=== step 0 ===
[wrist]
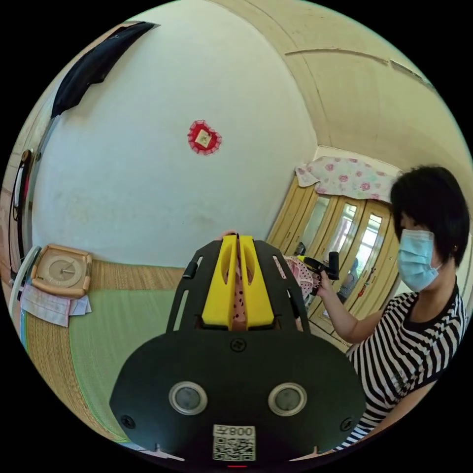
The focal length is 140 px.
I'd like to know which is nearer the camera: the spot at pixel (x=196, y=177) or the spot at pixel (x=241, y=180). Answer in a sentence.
Between the spot at pixel (x=196, y=177) and the spot at pixel (x=241, y=180), the lens is nearest to the spot at pixel (x=196, y=177).

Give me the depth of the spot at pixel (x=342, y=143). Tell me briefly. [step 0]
The depth of the spot at pixel (x=342, y=143) is 208 centimetres.

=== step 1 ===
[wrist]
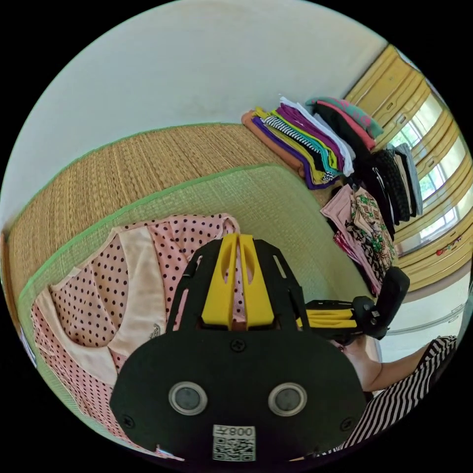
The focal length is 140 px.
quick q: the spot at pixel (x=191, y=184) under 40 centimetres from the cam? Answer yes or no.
yes

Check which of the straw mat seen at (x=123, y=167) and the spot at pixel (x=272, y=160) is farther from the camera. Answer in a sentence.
Comparing the straw mat seen at (x=123, y=167) with the spot at pixel (x=272, y=160), the object at greater depth is the spot at pixel (x=272, y=160).

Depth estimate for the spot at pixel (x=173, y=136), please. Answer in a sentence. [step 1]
The camera is separated from the spot at pixel (x=173, y=136) by 35 centimetres.

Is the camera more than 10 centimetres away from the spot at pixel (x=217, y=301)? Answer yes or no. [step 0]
no

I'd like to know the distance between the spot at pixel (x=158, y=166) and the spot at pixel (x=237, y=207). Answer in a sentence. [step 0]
The 3D distance between the spot at pixel (x=158, y=166) and the spot at pixel (x=237, y=207) comes to 103 centimetres.

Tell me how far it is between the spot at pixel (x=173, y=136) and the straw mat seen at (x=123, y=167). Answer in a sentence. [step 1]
Measured point to point, the spot at pixel (x=173, y=136) and the straw mat seen at (x=123, y=167) are 20 centimetres apart.

